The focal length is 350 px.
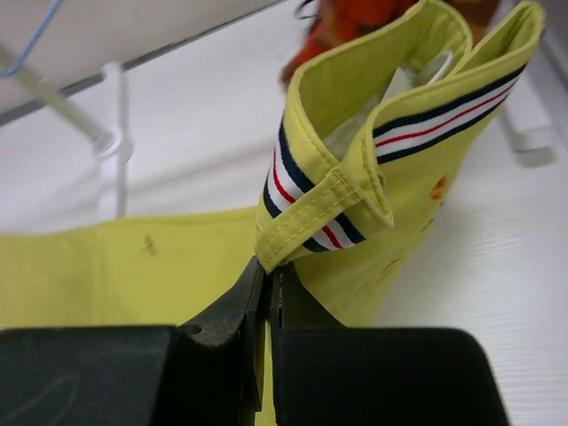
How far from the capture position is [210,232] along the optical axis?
1.338ft

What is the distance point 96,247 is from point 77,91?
15.30 inches

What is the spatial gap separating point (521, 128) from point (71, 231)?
566mm

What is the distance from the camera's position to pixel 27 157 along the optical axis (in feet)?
2.119

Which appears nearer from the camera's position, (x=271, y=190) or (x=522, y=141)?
(x=271, y=190)

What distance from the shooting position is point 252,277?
114mm

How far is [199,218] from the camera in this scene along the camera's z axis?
0.421 metres

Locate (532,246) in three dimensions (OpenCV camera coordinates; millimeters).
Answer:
(208, 26, 292)

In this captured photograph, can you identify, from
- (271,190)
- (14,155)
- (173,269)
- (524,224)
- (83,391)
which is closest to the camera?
(83,391)

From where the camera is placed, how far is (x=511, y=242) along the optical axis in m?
0.299

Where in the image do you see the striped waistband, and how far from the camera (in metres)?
(306, 213), 0.115 metres

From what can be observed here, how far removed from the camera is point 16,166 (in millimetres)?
649

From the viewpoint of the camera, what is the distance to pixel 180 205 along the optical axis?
457 millimetres

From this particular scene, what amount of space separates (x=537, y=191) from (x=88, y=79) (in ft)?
2.495

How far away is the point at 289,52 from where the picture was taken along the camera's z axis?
49.8 cm

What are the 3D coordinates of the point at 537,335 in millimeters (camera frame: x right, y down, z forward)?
(194, 93, 267)

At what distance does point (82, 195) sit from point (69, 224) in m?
0.049

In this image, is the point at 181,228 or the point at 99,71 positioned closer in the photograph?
the point at 181,228
